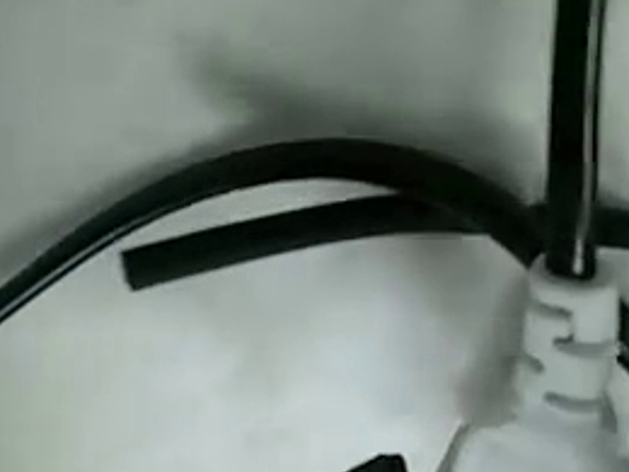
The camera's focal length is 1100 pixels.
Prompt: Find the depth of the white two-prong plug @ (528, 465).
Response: approximately 5.0 inches

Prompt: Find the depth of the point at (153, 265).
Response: approximately 5.1 inches

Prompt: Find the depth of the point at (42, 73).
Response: approximately 5.1 inches

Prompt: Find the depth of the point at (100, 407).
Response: approximately 5.9 inches

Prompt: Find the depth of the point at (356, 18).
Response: approximately 4.7 inches

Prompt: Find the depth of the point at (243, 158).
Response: approximately 5.1 inches

